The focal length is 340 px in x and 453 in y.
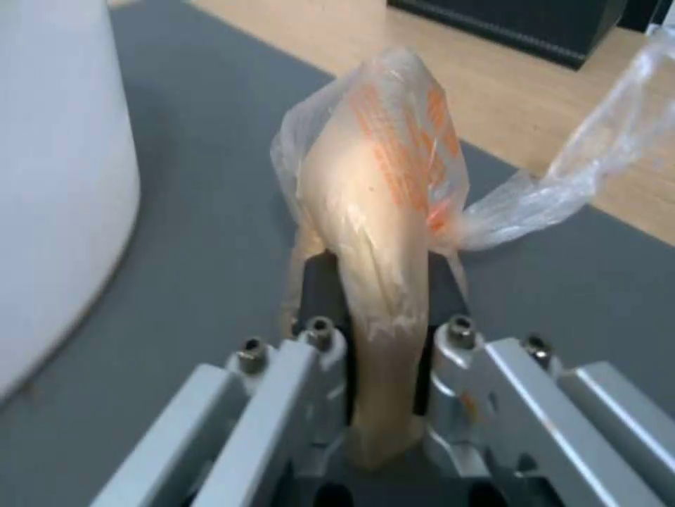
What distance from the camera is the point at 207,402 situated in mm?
64

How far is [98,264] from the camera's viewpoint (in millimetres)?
137

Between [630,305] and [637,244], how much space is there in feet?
0.099

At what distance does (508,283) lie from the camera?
0.437 feet

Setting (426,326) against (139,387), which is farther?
(139,387)

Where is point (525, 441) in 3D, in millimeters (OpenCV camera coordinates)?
(35, 27, 63)

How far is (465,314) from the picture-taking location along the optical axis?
89mm

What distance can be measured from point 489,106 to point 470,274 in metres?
0.118

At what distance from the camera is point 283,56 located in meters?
0.257

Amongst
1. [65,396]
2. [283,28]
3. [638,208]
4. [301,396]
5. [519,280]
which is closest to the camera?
[301,396]

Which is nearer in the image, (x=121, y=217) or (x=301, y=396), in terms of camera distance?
(x=301, y=396)

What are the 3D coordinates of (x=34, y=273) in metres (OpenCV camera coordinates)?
(-0.105, 0.006, 0.115)

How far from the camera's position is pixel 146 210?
0.161 m

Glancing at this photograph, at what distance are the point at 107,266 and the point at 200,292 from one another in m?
0.045

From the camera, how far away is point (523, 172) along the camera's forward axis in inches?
6.76

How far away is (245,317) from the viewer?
12.7cm

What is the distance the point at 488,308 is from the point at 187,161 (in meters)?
0.158

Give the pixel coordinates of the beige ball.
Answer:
[380,204]
